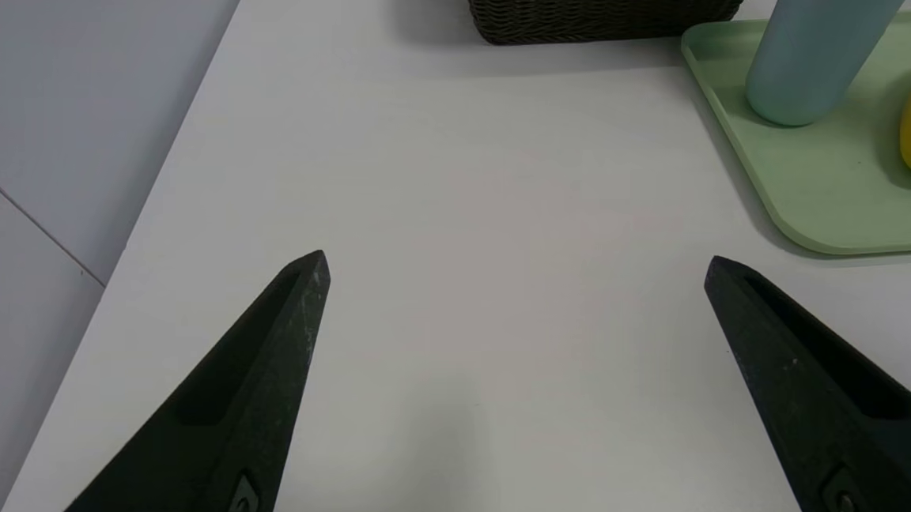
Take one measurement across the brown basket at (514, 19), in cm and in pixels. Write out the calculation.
Real span ≈ 21.7 cm
Edge pixels: (474, 20), (713, 20)
Span in the image = 713 - 474 = 239 px
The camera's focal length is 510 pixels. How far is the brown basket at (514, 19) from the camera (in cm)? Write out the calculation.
Depth = focal length × real span / span in the image = 510 × 21.7 / 239 = 46.3 cm
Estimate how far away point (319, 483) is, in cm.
24.5
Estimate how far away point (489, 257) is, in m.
0.324
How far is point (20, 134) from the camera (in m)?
0.280
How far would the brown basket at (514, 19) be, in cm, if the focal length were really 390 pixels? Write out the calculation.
Depth = focal length × real span / span in the image = 390 × 21.7 / 239 = 35.4 cm
